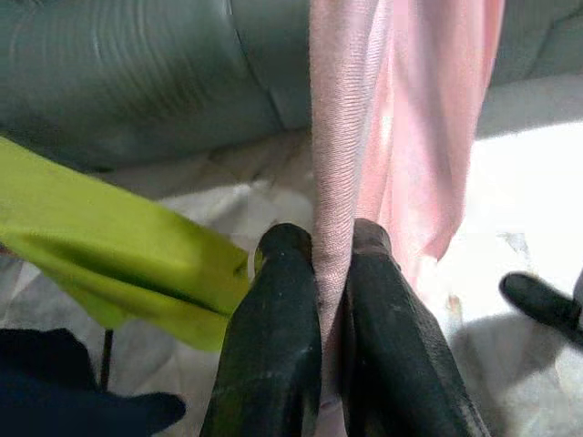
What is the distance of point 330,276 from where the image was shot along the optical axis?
0.225 ft

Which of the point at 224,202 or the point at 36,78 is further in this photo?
the point at 224,202

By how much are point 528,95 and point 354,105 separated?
0.947 metres

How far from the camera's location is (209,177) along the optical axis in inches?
36.77

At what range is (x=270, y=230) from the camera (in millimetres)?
77

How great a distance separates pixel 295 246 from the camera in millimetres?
71

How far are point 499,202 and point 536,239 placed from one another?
0.321 ft

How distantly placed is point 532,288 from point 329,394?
0.720 meters

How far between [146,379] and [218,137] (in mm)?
577

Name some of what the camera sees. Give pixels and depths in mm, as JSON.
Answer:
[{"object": "cloth", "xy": [332, 228], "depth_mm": 68}]

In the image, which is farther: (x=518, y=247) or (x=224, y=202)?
(x=224, y=202)

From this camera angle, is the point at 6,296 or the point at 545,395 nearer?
the point at 545,395

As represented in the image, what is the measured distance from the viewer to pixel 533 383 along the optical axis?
2.046ft

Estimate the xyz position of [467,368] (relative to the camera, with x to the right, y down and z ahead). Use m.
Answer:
(0.311, 0.268, 0.650)

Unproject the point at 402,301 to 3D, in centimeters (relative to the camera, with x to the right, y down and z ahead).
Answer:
(1.8, 1.4, 6.2)

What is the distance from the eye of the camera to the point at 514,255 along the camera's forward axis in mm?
701

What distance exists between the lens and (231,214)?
34.95 inches

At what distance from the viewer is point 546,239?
2.290 feet
